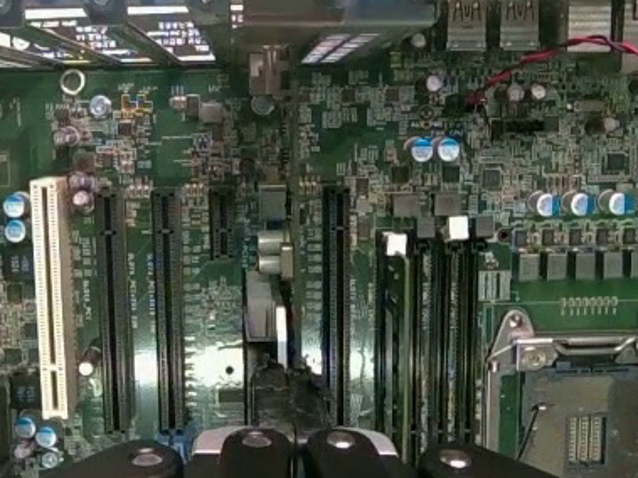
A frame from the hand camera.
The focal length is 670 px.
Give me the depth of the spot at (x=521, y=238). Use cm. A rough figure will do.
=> Depth: 25cm.
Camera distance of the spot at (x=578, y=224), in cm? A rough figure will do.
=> 25cm or so.
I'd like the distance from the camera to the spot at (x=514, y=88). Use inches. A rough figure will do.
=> It's about 9in away.
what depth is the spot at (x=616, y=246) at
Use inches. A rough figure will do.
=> I'd estimate 10in.
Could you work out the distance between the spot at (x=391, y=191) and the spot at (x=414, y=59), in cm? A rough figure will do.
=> I'd say 5cm.
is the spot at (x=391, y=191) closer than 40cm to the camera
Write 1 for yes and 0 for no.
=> 1
